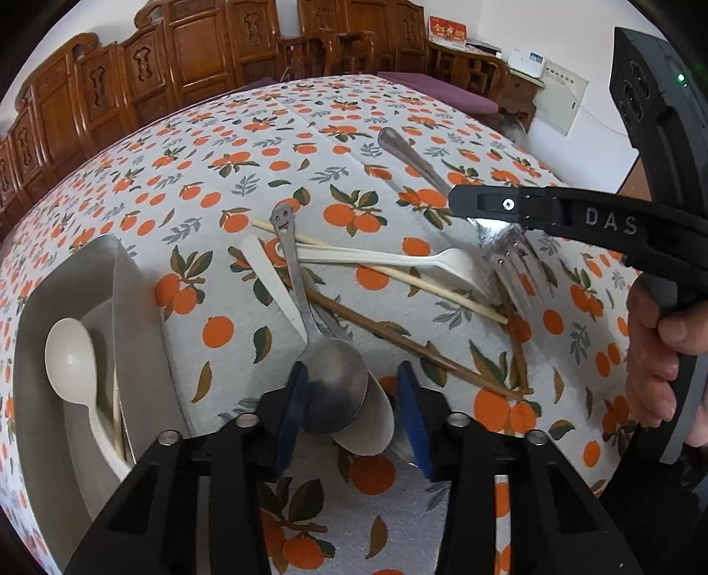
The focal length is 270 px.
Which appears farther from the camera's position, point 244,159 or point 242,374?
point 244,159

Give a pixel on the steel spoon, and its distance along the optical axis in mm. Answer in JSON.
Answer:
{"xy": [332, 385], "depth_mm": 109}

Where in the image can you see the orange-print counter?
(398, 133)

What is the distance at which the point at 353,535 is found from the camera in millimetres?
94

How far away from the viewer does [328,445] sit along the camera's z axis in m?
0.119

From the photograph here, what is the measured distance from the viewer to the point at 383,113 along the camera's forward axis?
34.4cm

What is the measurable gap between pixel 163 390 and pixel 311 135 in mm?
307

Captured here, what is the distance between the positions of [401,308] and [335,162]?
17.3 centimetres

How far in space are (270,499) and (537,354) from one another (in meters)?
0.179

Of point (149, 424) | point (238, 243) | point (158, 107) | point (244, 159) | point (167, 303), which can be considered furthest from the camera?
point (158, 107)

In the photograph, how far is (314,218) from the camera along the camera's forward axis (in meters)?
0.200

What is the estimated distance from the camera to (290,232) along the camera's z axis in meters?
0.185

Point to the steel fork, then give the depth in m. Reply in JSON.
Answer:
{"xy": [509, 252], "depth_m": 0.128}

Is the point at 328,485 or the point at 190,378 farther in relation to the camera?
the point at 190,378

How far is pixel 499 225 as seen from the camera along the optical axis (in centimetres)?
12.8

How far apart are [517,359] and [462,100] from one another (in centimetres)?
104.3

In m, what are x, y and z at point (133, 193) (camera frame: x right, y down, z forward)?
(-0.264, -0.128, 0.227)

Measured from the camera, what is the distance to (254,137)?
0.933 feet

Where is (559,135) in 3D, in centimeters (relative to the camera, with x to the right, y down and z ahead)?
(123.5, -99.1, 104.3)

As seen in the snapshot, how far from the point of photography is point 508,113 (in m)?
1.085
